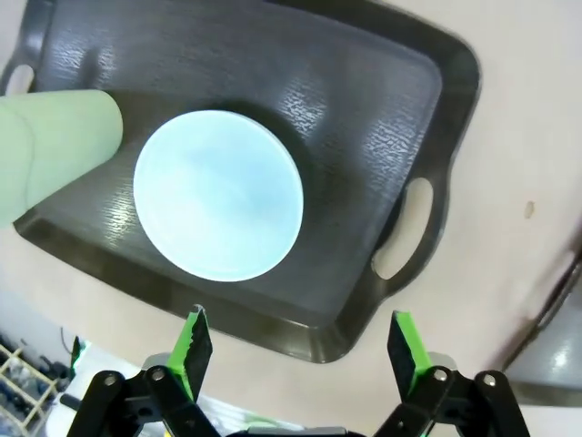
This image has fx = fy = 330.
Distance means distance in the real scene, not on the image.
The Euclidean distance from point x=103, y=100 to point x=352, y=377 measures 0.349 m.
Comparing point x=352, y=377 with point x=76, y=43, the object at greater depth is point x=352, y=377.
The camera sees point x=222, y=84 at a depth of 0.226 m.
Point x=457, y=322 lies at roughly 0.261 m from the camera.
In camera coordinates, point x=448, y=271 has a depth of 0.244 m.
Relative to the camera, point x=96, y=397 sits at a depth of 0.076 m.
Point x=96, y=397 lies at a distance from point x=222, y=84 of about 0.216 m.
